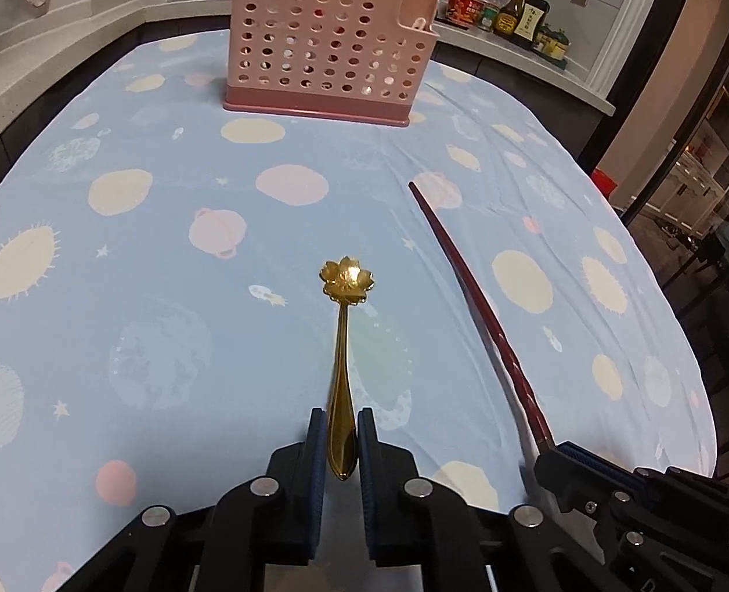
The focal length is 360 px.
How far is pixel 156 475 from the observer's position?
0.109 metres

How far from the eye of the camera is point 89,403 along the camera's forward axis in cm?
11.6

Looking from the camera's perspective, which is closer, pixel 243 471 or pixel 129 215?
pixel 243 471

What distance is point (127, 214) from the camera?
0.182m

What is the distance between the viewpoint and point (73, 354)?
0.126 meters

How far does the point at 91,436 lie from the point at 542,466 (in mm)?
200

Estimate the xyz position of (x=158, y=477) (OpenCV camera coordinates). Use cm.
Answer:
(-8.0, 6.9, 10.9)

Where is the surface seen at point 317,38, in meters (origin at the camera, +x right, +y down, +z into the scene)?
(-0.035, -0.218, 0.241)

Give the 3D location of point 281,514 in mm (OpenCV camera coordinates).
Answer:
(-19, 50, 69)

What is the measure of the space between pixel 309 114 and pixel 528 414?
297 millimetres

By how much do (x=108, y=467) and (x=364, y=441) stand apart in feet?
0.346

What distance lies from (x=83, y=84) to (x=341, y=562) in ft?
1.999

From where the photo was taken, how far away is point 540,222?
0.287m

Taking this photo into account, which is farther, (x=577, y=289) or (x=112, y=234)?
(x=577, y=289)

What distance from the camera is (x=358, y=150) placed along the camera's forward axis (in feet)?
0.904

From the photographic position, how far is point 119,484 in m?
0.101

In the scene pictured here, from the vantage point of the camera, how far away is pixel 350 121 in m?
0.308

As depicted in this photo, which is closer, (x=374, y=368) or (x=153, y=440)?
(x=153, y=440)

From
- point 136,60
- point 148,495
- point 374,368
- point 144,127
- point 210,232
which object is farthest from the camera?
point 136,60

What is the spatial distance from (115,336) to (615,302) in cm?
35.5

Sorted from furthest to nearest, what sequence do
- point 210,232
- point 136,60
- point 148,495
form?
point 136,60 > point 210,232 > point 148,495

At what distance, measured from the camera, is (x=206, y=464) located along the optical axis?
0.118 metres

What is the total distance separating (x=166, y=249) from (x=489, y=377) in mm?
187
